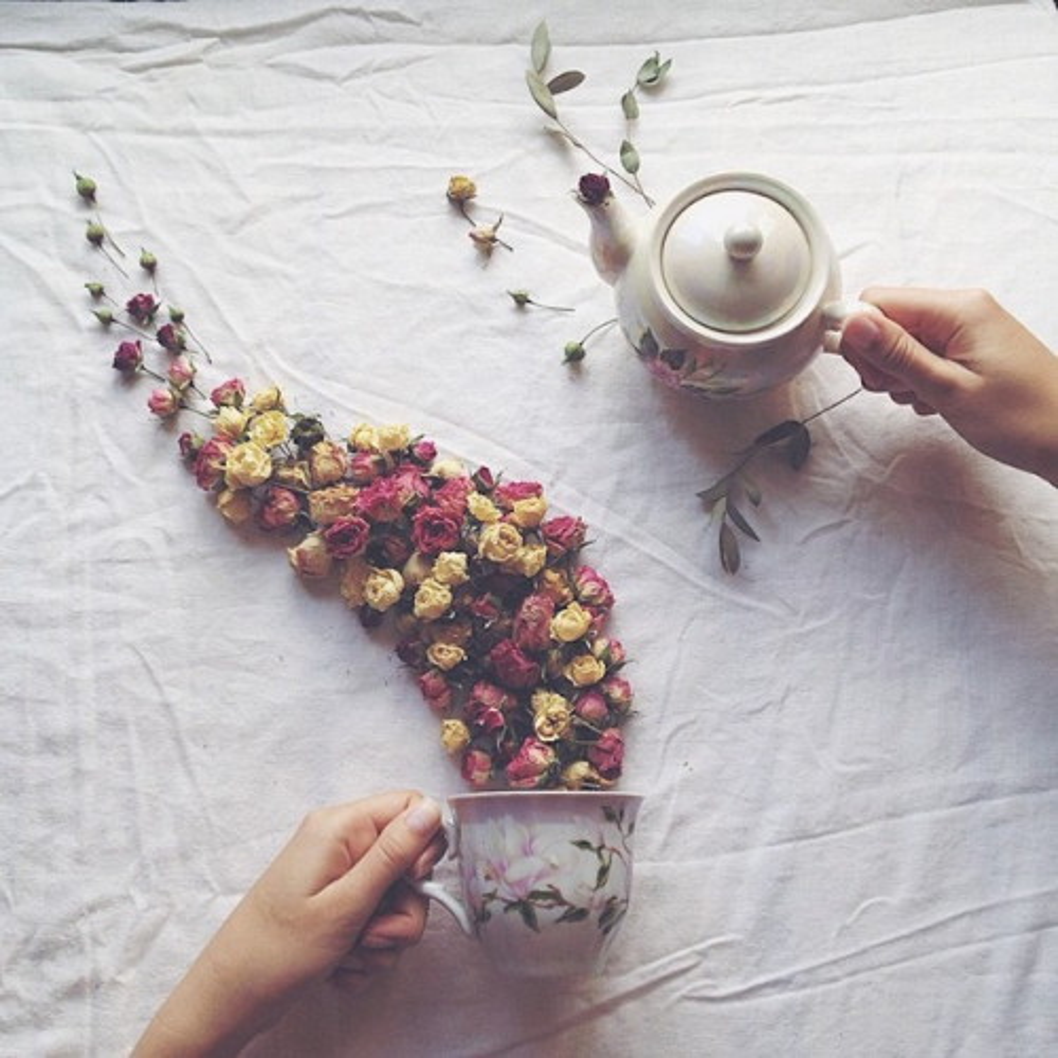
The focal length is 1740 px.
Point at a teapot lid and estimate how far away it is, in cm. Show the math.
Pixel: (735, 259)
Edges: (661, 246), (811, 271)
Size in pixels = √((811 - 661)² + (271 - 246)²) = 152 px
True size ≈ 7.3 cm
Depth = focal length × true size / size in pixels = 1740 × 7.3 / 152 = 83.6 cm
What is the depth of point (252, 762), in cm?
90.8
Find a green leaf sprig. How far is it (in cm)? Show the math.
Pixel: (750, 489)
Edges: (720, 563), (853, 390)
Size in pixels = √((853 - 720)² + (563 - 390)²) = 218 px
True size ≈ 11.6 cm
Depth = focal length × true size / size in pixels = 1740 × 11.6 / 218 = 92.6 cm
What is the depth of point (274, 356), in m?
0.94
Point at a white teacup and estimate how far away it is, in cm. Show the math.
Pixel: (540, 877)
Edges: (445, 906), (631, 847)
Size in pixels = √((631 - 445)² + (906 - 847)²) = 195 px
True size ≈ 9.0 cm
Depth = focal length × true size / size in pixels = 1740 × 9.0 / 195 = 80.3 cm
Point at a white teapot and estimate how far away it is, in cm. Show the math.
Pixel: (720, 282)
Edges: (578, 197), (836, 329)
Size in pixels = √((836 - 578)² + (329 - 197)²) = 290 px
True size ≈ 14.1 cm
Depth = focal length × true size / size in pixels = 1740 × 14.1 / 290 = 84.6 cm
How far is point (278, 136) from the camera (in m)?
0.97
